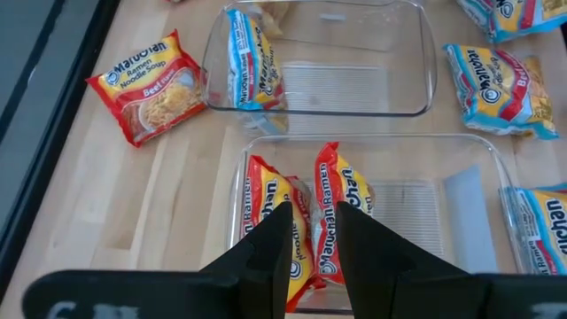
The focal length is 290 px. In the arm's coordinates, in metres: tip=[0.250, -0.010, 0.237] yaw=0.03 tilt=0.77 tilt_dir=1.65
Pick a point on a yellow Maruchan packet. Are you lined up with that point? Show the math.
Yellow Maruchan packet: pixel (542, 200)
Going straight down, the gripper lands at: (307, 258)
Error right in the image ≈ 0.245 m
Error up in the image ≈ 0.056 m
Image right, in the arm's axes = (cos(yaw), sin(yaw)) = (cos(0.03), sin(0.03)) = (1.000, 0.030)
Image up, in the arm's axes = (-sin(yaw), cos(yaw)) = (-0.030, 1.000)
Move = error right × image right + error up × image up = 0.245 × (1.000, 0.030) + 0.056 × (-0.030, 1.000) = (0.243, 0.063) m
Target = tip + move = (0.250, -0.010) + (0.243, 0.063) = (0.493, 0.053) m
Distance to move = √(0.243² + 0.063²) = 0.251 m
Lined up (within 0.02 m)? 0.251 ≥ 0.02, so no
